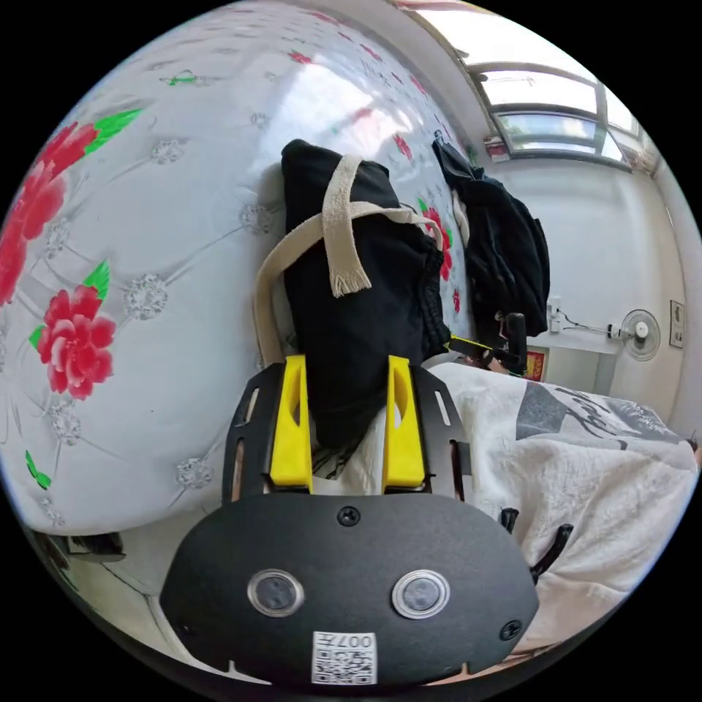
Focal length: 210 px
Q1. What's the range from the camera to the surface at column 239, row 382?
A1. 13.1 cm

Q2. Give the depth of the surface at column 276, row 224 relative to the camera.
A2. 13.6 cm

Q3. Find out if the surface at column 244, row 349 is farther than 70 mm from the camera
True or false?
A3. True

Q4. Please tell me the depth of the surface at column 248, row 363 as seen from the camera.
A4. 13.5 cm

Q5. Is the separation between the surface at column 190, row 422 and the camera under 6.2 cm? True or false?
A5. False

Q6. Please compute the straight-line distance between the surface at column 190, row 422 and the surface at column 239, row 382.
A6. 4.5 cm

